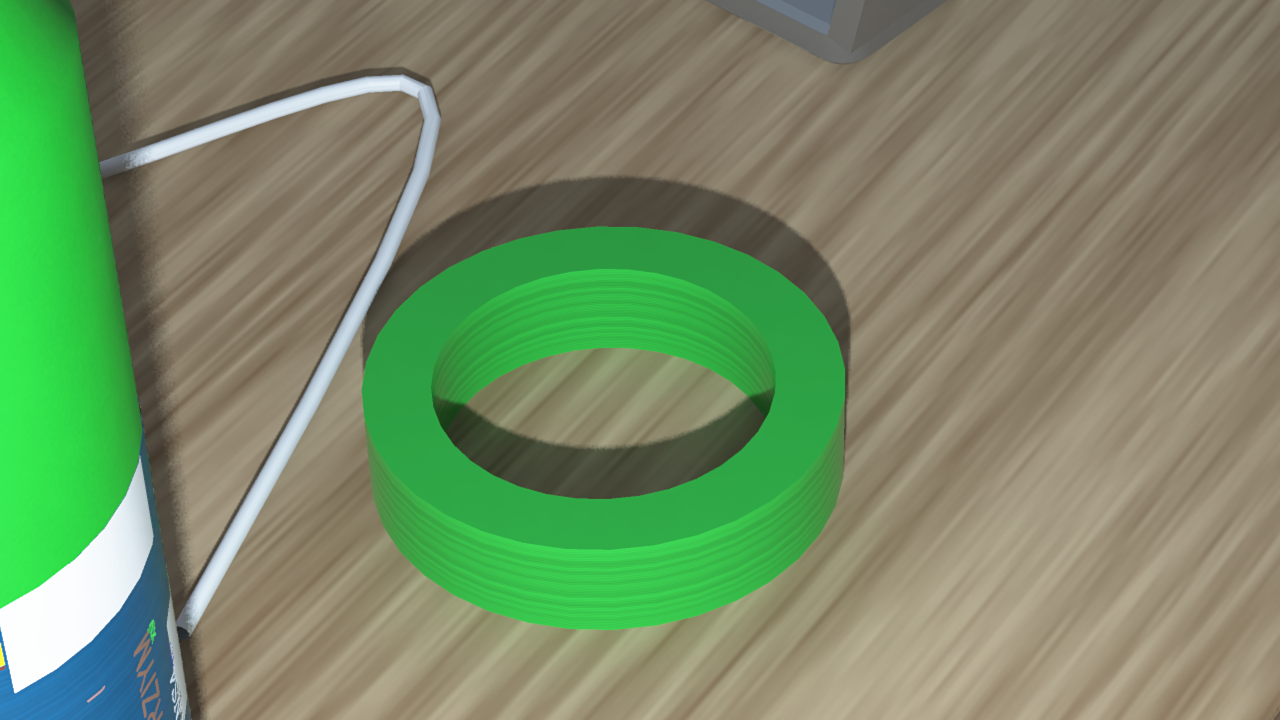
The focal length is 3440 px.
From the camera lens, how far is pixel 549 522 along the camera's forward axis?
72.5 centimetres

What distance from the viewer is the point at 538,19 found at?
2.956 feet

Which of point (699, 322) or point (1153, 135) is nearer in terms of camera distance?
point (699, 322)

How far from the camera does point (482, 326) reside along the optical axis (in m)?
0.782

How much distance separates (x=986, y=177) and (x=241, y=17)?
204mm

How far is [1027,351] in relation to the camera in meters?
0.798

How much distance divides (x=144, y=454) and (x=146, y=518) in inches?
0.41

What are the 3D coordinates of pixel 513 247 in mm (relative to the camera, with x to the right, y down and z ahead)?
(-29, -26, 794)

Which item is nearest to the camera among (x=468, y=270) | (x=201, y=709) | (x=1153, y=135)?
(x=201, y=709)

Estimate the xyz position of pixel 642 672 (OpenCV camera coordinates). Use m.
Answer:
(0.001, 0.066, 0.725)

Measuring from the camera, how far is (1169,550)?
2.455 feet

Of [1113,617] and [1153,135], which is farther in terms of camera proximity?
[1153,135]

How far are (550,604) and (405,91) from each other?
19.3cm

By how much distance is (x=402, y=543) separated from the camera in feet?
2.463

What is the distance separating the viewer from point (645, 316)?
0.795 m

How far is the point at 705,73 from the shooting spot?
0.882 meters

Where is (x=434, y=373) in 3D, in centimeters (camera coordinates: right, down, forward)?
(-4.6, 0.3, 76.4)

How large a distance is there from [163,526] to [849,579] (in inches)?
5.99

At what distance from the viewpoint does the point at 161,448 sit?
2.562ft

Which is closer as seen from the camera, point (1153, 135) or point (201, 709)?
point (201, 709)

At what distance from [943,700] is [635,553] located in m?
0.071

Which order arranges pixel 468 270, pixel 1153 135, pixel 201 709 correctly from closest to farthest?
pixel 201 709 → pixel 468 270 → pixel 1153 135

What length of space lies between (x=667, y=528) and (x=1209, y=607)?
0.386 feet
